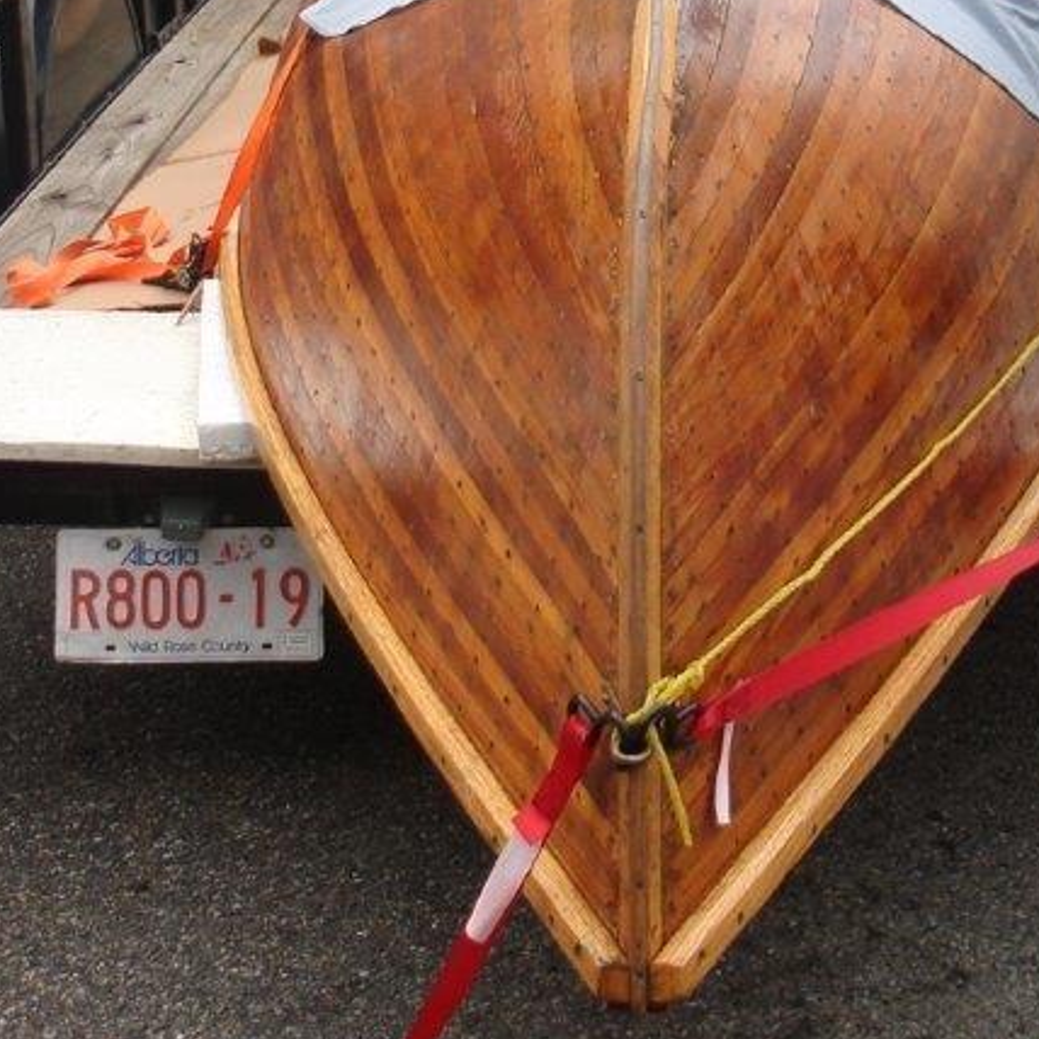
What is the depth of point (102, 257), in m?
3.949
